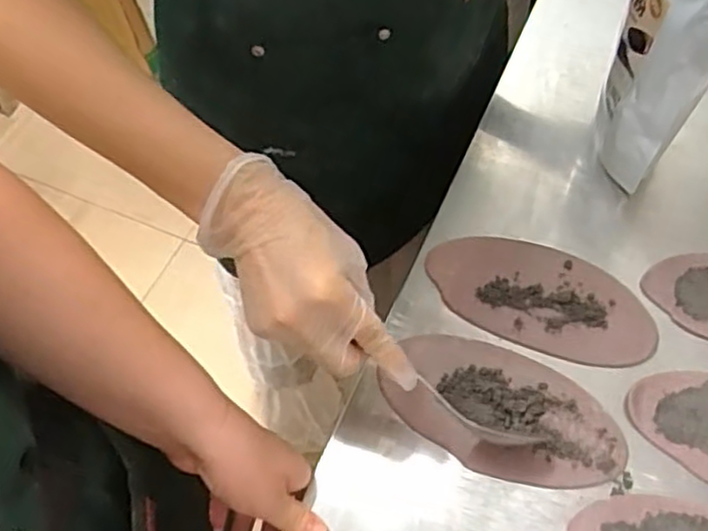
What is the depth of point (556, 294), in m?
0.558
